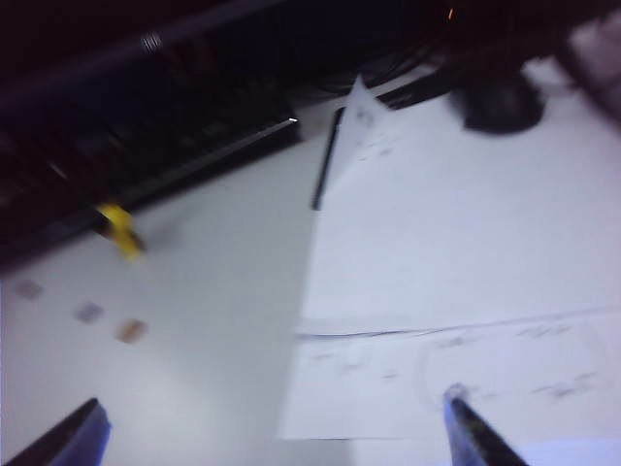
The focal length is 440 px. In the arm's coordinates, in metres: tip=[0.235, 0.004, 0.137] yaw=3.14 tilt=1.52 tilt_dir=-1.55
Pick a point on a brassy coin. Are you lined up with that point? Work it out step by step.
Brassy coin: at (130, 331)
Going straight down, the gripper lands: below the picture
Offset right in the picture ≈ -0.189 m
Offset up in the picture ≈ 0.174 m
Picture right, in the arm's axes = (cos(yaw), sin(yaw)) = (cos(3.14), sin(3.14)) = (-1.000, 0.002)
Picture up, in the arm's axes = (-sin(yaw), cos(yaw)) = (-0.002, -1.000)
Move = offset right × picture right + offset up × picture up = -0.189 × (-1.000, 0.002) + 0.174 × (-0.002, -1.000) = (0.189, -0.174) m
New position = tip + move = (0.235, 0.004) + (0.189, -0.174) = (0.424, -0.170) m
Length of the move = √(0.189² + (-0.174)²) = 0.257 m
Lined up (within 0.02 m)? 0.257 ≥ 0.02, so no
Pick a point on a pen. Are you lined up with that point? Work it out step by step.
Pen: at (324, 160)
Going straight down, the gripper lands: below the picture
Offset right in the picture ≈ -0.031 m
Offset up in the picture ≈ 0.349 m
Picture right, in the arm's axes = (cos(yaw), sin(yaw)) = (cos(3.14), sin(3.14)) = (-1.000, 0.002)
Picture up, in the arm's axes = (-sin(yaw), cos(yaw)) = (-0.002, -1.000)
Move = offset right × picture right + offset up × picture up = -0.031 × (-1.000, 0.002) + 0.349 × (-0.002, -1.000) = (0.030, -0.349) m
New position = tip + move = (0.235, 0.004) + (0.030, -0.349) = (0.265, -0.345) m
Length of the move = √(0.030² + (-0.349)²) = 0.350 m
Lined up (within 0.02 m)? 0.350 ≥ 0.02, so no
